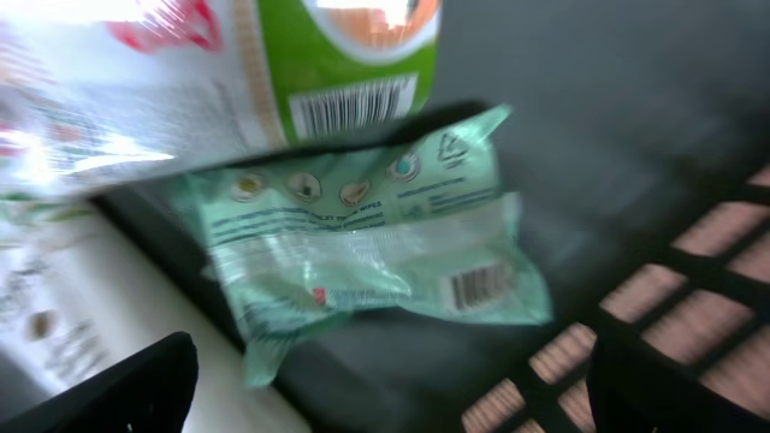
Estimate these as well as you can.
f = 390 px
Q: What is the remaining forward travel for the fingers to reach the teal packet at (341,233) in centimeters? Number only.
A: 5.4
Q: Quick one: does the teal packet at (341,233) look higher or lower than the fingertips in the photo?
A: higher
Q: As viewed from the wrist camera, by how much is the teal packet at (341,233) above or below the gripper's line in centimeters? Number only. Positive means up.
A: 0.5
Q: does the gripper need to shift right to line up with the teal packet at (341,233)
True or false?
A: false
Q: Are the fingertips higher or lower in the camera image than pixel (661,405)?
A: higher
